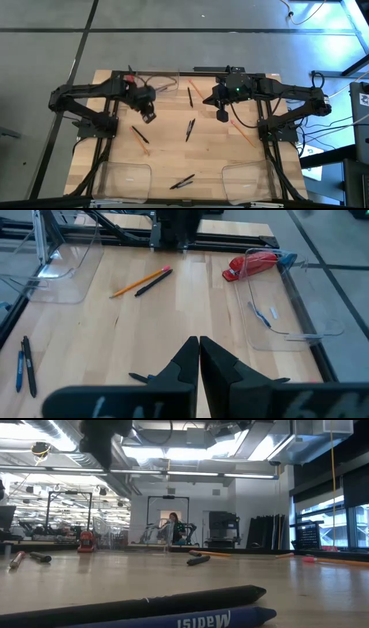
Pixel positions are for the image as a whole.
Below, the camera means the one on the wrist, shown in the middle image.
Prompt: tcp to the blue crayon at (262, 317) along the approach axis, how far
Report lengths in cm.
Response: About 36.8 centimeters

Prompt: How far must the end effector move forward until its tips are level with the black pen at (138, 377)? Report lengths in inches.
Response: About 8.7 inches

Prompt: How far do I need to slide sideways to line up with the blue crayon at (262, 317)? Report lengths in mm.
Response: 198 millimeters right

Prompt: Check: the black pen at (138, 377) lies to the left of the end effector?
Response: Yes

